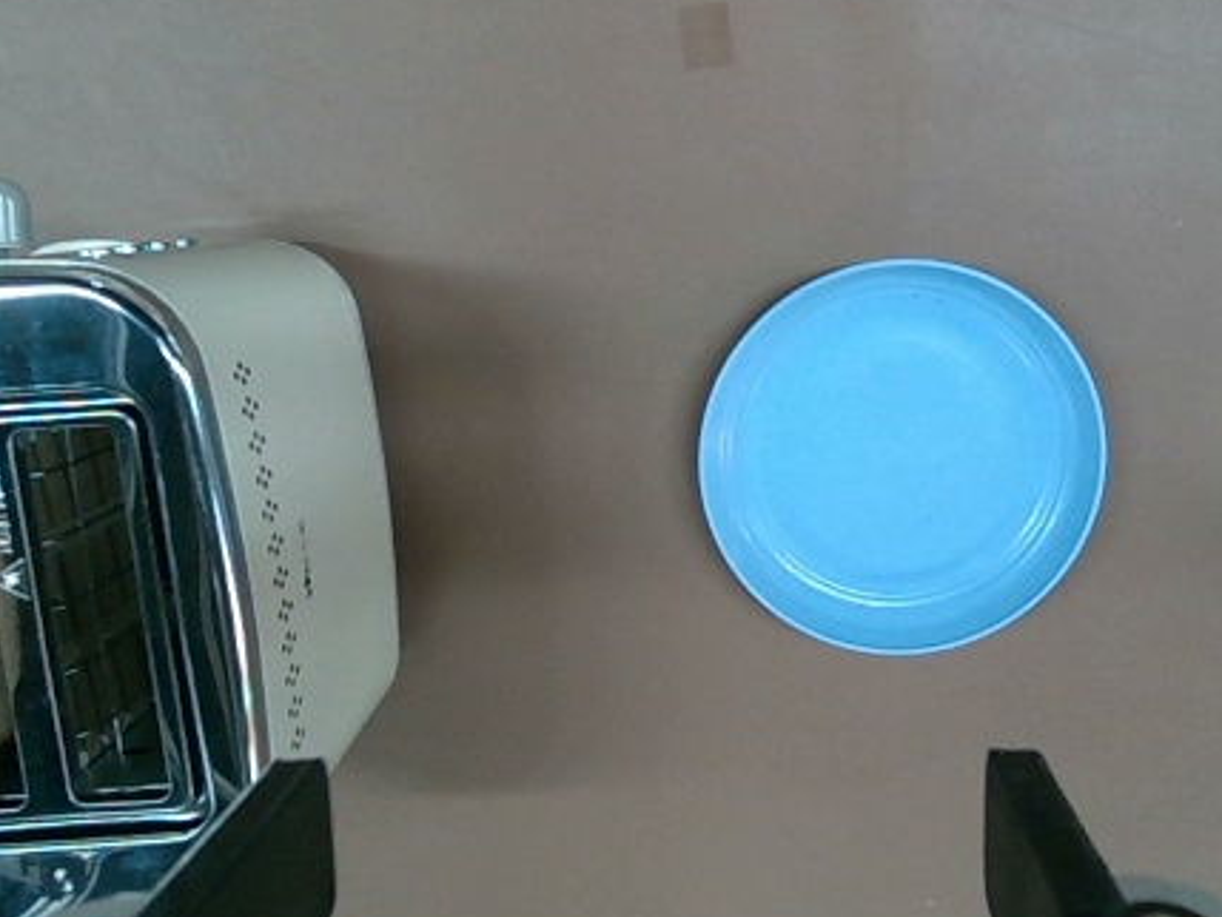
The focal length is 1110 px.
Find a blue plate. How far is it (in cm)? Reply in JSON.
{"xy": [907, 422], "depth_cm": 55.3}
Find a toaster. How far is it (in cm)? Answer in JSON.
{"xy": [160, 414], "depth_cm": 37.2}
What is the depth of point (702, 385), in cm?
55.6
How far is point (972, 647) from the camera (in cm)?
57.9
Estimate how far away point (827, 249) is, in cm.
54.5
